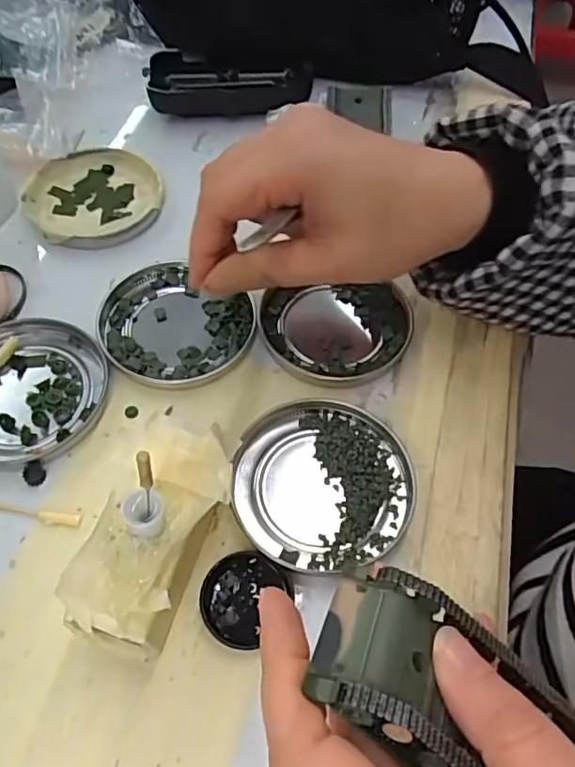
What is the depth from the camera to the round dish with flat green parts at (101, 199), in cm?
34.7
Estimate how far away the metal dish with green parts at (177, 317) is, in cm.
29.5
